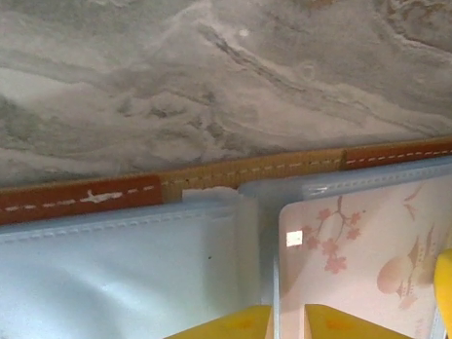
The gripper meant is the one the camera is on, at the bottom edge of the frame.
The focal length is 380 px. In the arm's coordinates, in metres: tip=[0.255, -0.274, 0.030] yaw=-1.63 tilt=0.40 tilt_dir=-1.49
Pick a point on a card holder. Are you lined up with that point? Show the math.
Card holder: pixel (71, 292)
Going straight down, the gripper lands at: (278, 308)
Error right in the image ≈ -0.045 m
Error up in the image ≈ 0.016 m
Image right, in the arm's axes = (cos(yaw), sin(yaw)) = (cos(-1.63), sin(-1.63)) = (-0.059, -0.998)
Image up, in the arm's axes = (-sin(yaw), cos(yaw)) = (0.998, -0.059)
Move = error right × image right + error up × image up = -0.045 × (-0.059, -0.998) + 0.016 × (0.998, -0.059) = (0.019, 0.044) m
Goal = tip + move = (0.255, -0.274) + (0.019, 0.044) = (0.274, -0.230) m
Distance to move = √(0.019² + 0.044²) = 0.048 m
Lined up (within 0.02 m)? 0.048 ≥ 0.02, so no
